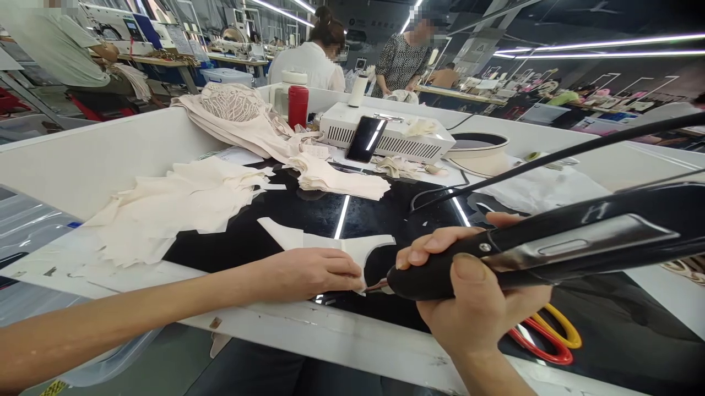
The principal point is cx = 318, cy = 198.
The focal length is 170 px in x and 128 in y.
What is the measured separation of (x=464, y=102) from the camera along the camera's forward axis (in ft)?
8.77

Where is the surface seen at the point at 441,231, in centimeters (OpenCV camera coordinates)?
(9.8, 3.5, 13.6)

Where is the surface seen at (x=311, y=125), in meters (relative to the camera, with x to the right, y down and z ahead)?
(-0.026, -0.361, 0.639)

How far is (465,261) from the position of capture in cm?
9.9

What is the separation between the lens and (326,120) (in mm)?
501

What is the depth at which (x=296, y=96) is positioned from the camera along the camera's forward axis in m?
0.52

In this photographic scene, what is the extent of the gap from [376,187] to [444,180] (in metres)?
0.26

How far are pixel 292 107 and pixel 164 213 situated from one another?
53.2 cm

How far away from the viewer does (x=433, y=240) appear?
13.1 cm

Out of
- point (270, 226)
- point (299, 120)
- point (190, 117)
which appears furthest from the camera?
point (299, 120)

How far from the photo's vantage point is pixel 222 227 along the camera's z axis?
279mm

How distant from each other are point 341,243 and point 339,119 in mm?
464

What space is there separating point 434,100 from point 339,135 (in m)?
3.11

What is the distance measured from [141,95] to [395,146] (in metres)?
2.38

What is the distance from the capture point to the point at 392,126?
0.55 m

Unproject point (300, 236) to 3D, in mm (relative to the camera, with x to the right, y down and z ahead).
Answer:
(-29, 85, 282)

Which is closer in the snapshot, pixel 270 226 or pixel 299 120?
pixel 270 226

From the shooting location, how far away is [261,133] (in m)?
0.42

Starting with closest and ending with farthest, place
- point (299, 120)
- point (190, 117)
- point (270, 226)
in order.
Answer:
point (270, 226) → point (190, 117) → point (299, 120)

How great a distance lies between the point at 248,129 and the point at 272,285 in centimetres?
41.1

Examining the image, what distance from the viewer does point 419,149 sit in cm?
50.8

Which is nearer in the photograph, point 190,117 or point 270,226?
point 270,226
